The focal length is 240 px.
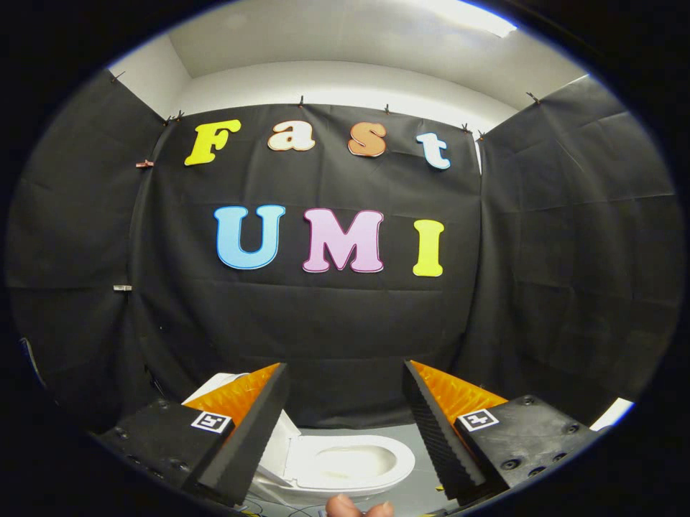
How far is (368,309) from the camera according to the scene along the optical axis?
999 millimetres

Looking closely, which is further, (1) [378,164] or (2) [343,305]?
(1) [378,164]

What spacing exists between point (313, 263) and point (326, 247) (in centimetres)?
9.8

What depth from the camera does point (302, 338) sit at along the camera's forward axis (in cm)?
95.3

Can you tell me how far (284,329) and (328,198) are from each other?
0.70 metres

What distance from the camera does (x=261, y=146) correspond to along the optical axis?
3.377ft

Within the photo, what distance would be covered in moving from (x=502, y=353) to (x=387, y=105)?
1733mm

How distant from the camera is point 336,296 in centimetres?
98.6

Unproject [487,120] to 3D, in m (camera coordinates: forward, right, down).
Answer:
(1.273, 1.104, -1.260)

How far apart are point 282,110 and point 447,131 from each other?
1002 mm

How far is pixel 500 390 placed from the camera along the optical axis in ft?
2.50

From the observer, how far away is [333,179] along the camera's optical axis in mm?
1057

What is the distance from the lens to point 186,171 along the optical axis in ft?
3.14

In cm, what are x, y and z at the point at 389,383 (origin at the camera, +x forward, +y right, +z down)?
(100.3, 22.3, 71.5)

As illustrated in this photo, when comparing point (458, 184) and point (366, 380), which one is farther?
point (458, 184)

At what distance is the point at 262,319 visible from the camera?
3.077 feet

